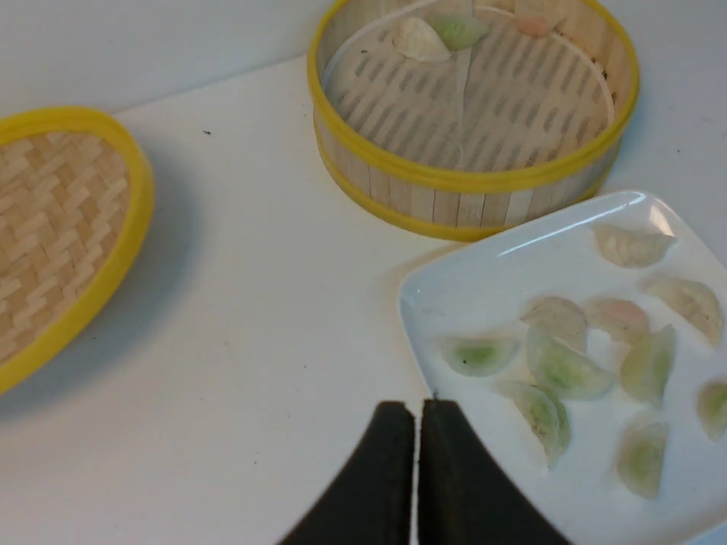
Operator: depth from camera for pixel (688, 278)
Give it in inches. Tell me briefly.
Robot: Along the camera's viewing axis, pixel (688, 278) is 19.1 inches out.
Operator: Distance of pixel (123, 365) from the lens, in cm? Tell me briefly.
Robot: The range from the camera to pixel (123, 365) is 47.2 centimeters.
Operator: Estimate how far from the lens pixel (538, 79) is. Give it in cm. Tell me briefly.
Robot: Relative to the camera, pixel (538, 79) sits at a depth of 57.4 centimeters.
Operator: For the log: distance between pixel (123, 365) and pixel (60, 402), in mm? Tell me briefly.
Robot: A string stretched from pixel (123, 365) to pixel (60, 402) would measure 44 millimeters.
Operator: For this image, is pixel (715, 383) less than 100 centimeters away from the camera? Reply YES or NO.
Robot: YES
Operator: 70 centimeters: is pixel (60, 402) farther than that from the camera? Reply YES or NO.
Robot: NO
